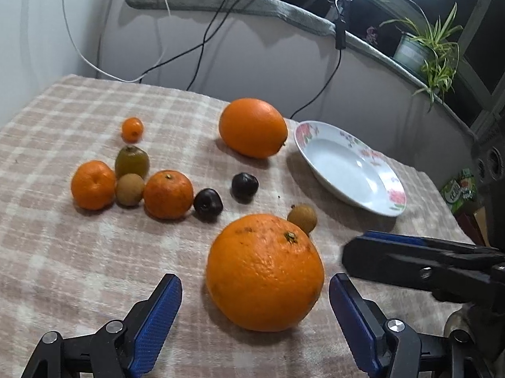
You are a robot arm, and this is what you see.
Is the pixel column number of the potted plant lower than that of the image's centre column?
Answer: No
When shrinking the frame from the left edge only, which survives the crop longest, the potted plant or the tiny orange fruit located at (167, 194)?
Answer: The potted plant
Suppose the image is rotated 180 degrees. Which of the tiny orange fruit located at (167, 194) or the potted plant would end up nearer the bottom edge?
Answer: The potted plant
Trimming the picture strip by strip from its bottom, does the potted plant survive longer than the large orange located at (264, 268)?
Answer: Yes
Sweeping the tiny orange fruit located at (167, 194) farther from the large orange located at (264, 268): fingers go on which side of the tiny orange fruit located at (167, 194), left or right, in the camera view?
Answer: Right
Should someone behind the camera, looking the same way, grab the white floral plate located at (351, 169) with their left or right hand if they want to reach across their body?
Answer: Left
